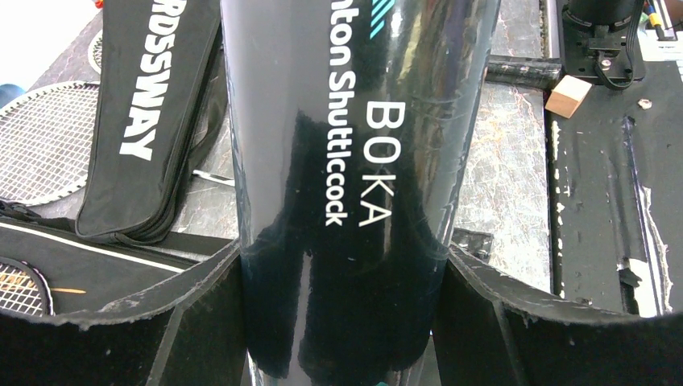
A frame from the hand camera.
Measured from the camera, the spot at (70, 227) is 0.349 m away.
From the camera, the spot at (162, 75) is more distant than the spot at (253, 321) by 0.349 m.
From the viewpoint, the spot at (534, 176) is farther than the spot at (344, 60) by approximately 0.242 m.
